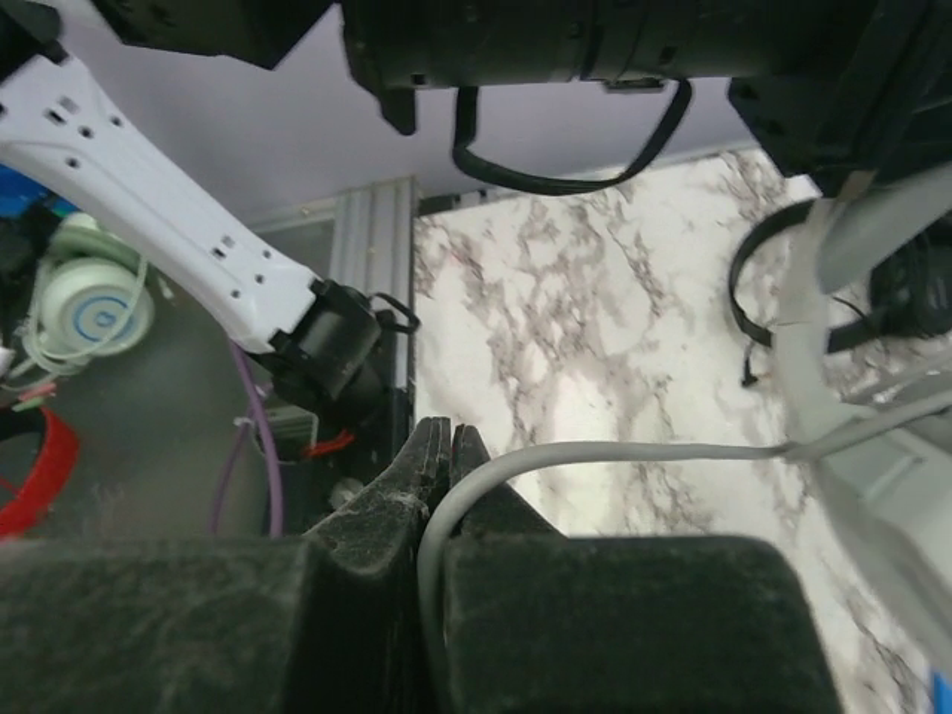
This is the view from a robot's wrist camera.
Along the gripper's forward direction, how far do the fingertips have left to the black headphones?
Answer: Approximately 22.9 centimetres.
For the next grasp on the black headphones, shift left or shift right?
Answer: Right.
